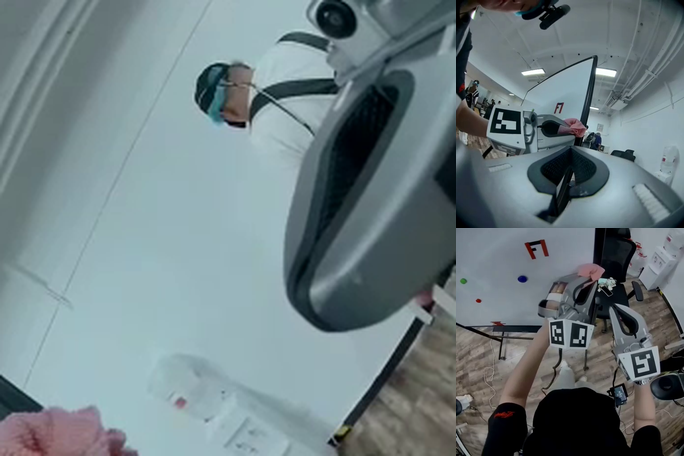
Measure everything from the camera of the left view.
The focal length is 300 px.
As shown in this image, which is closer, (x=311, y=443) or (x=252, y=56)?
(x=311, y=443)

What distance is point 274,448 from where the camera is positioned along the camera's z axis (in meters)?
1.684

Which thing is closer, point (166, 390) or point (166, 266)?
point (166, 390)

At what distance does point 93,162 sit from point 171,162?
614mm

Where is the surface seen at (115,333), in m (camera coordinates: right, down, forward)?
(-0.820, 0.785, 2.060)

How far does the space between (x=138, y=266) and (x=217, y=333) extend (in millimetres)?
746

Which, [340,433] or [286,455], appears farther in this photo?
[340,433]

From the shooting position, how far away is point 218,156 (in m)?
2.207

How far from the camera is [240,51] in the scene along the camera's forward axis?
2.292m

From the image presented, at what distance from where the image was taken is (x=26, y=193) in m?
2.190

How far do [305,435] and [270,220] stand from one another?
1497mm

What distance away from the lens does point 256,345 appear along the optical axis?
207.1cm

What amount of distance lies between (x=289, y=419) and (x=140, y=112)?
2508 mm

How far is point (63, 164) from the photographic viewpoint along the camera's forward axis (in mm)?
2213

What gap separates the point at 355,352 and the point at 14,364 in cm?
282.2

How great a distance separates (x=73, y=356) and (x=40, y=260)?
2.889 ft

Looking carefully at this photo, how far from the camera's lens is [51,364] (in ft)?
6.616

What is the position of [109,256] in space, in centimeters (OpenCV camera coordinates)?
(-86.5, 18.9, 212.5)

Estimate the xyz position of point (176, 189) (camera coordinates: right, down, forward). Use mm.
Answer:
(-353, -277, 2181)

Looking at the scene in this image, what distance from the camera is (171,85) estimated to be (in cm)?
227.0

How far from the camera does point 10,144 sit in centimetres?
174.1
